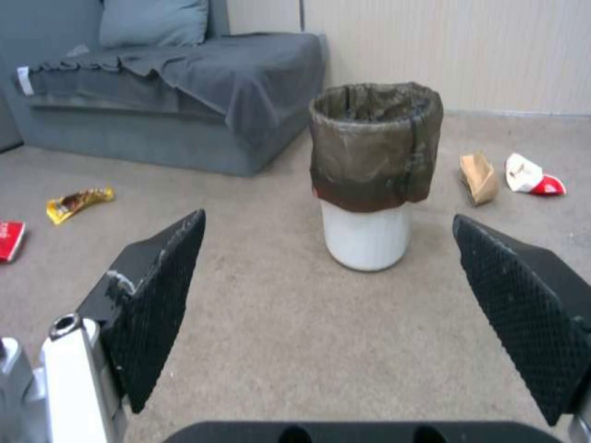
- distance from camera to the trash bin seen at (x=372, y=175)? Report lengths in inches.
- 21.7 inches
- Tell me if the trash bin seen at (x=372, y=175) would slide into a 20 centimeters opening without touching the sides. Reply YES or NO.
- NO
